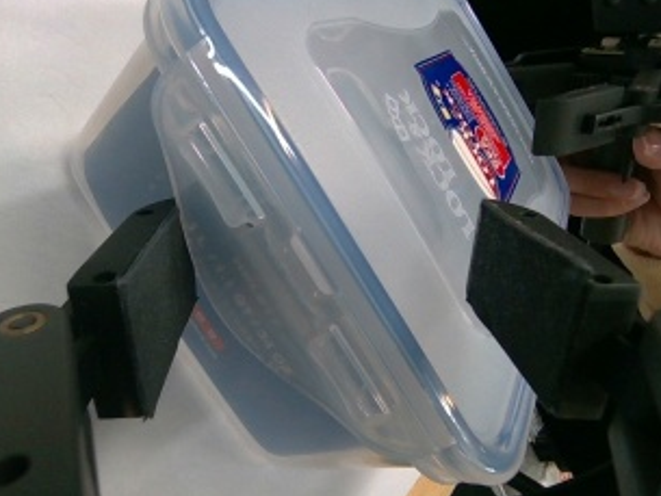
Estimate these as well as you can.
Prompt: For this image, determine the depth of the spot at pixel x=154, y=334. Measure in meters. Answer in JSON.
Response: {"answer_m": 0.078}

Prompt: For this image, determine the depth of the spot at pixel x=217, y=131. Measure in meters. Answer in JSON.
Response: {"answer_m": 0.078}

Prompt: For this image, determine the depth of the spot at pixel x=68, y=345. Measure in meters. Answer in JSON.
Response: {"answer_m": 0.061}

